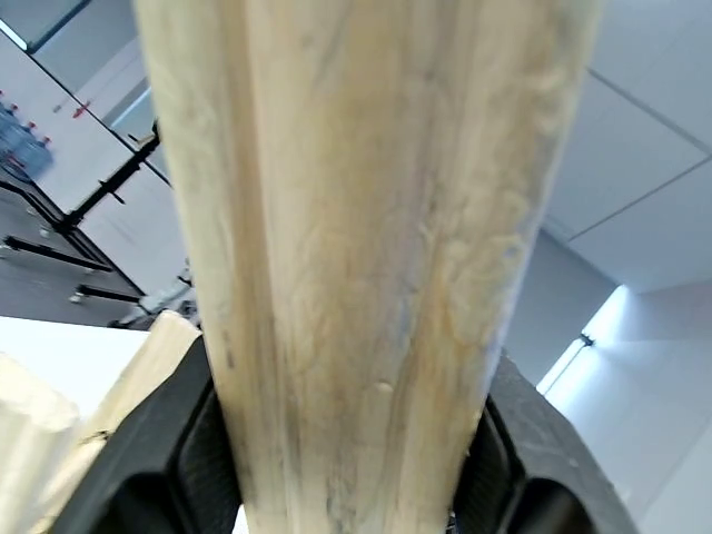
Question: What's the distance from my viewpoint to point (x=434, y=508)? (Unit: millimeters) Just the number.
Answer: 67

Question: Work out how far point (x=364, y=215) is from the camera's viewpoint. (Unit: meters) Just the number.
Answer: 0.045

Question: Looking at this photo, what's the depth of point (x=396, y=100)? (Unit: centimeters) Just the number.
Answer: 4.0

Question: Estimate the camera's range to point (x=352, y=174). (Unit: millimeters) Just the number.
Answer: 43

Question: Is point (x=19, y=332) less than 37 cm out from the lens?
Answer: no

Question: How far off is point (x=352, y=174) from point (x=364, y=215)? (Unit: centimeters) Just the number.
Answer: 0.5

